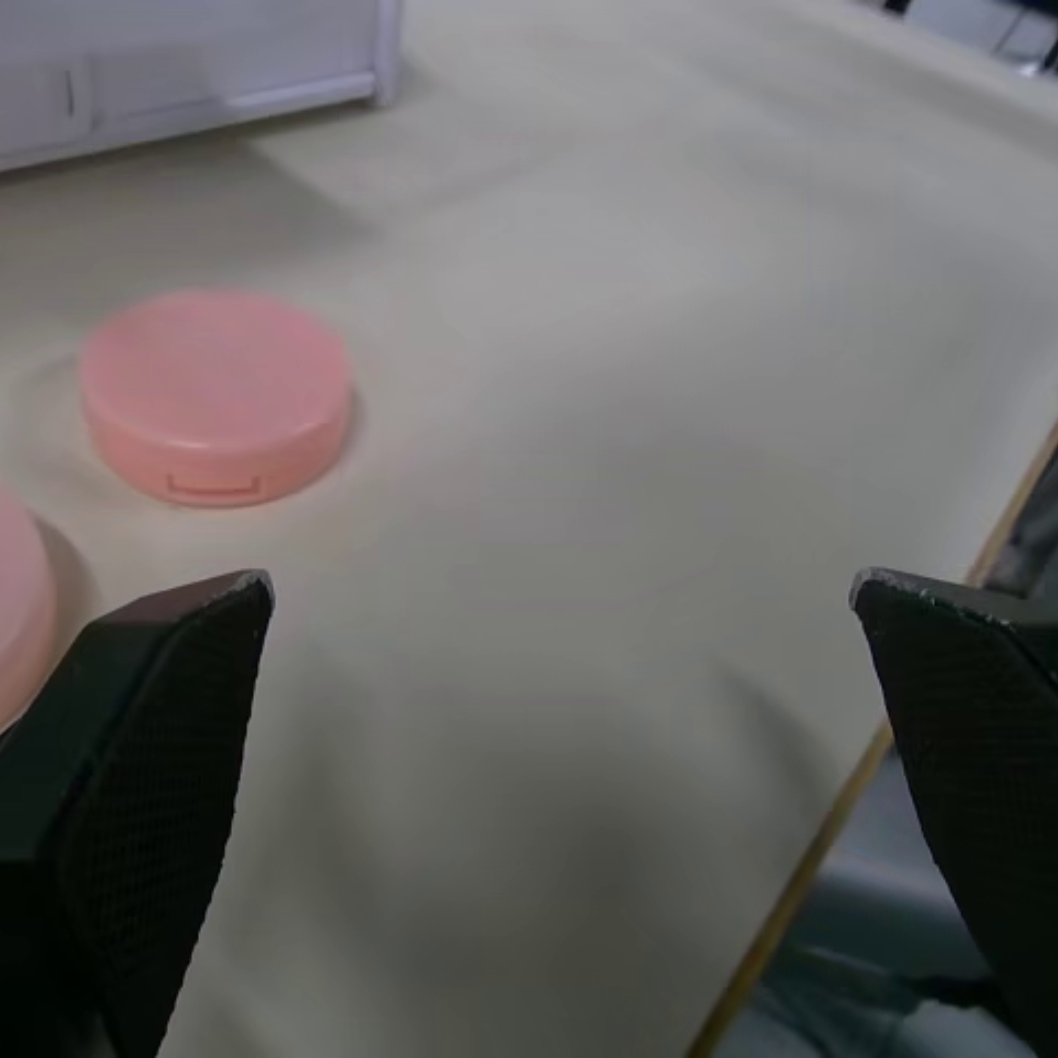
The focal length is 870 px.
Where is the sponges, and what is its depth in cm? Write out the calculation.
Location: (217, 395)
Edges: (82, 398), (353, 398)
Apparent size = 353 - 82 = 271 px
True size ≈ 5.3 cm
Distance from the camera = focal length * true size / apparent size = 870 * 5.3 / 271 = 17.0 cm
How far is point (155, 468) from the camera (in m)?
0.163
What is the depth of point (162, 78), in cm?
24.3
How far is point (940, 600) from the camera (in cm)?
8.4
